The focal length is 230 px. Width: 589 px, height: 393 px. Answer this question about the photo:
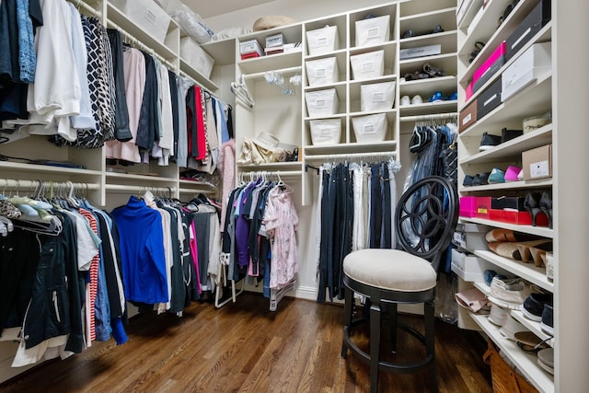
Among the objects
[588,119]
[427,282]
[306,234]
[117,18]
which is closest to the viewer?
[588,119]

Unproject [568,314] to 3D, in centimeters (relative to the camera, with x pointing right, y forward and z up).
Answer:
(80, 68, -34)

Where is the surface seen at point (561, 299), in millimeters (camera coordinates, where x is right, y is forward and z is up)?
(783, 683, -302)

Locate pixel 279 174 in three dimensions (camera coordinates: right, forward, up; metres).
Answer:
(-0.13, 2.07, 0.20)

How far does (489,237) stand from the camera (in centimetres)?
118

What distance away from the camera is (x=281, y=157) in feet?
6.86

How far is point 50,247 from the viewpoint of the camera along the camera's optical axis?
1.05m

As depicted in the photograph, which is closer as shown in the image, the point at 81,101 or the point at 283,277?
the point at 81,101

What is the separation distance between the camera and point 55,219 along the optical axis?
3.43ft

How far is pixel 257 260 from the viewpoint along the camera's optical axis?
184cm

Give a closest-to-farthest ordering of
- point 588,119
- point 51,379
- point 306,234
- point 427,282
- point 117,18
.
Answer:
point 588,119 < point 427,282 < point 51,379 < point 117,18 < point 306,234

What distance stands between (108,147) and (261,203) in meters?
1.06

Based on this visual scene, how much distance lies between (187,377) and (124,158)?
134cm

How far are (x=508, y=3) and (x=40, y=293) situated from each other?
8.04ft

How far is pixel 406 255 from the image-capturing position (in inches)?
49.3

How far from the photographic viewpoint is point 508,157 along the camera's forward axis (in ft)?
4.14

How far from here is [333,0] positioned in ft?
7.21

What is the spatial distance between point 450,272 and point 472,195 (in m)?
0.55

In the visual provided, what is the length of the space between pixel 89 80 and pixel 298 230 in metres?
1.83

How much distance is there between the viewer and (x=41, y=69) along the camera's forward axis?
3.29ft

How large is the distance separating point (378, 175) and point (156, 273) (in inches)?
65.5

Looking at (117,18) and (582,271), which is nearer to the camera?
(582,271)

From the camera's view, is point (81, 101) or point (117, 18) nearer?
point (81, 101)
